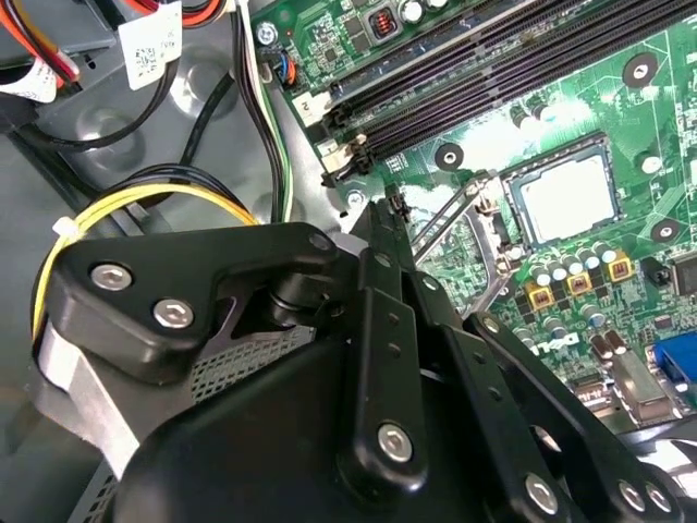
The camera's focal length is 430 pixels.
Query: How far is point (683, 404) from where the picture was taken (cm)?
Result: Approximately 21.2 cm.
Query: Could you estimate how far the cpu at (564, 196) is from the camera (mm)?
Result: Approximately 178 mm.
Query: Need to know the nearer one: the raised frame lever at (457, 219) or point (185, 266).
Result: Point (185, 266).
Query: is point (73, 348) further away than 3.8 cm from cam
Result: Yes.
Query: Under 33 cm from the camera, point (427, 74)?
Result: Yes.
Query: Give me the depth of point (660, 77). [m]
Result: Approximately 0.161 m.
